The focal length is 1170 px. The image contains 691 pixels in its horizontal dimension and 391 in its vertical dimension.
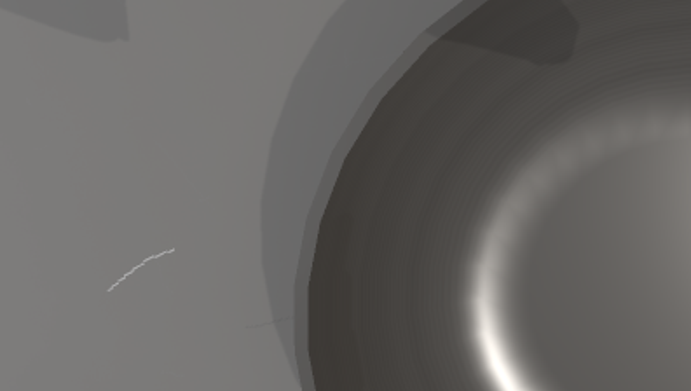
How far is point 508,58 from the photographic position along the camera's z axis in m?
0.245

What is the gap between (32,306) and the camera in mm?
298

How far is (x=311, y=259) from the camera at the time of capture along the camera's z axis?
0.247 metres

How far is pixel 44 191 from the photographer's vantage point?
28.9 cm

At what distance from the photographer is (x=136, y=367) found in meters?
0.298

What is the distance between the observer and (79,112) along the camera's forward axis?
28.2 cm
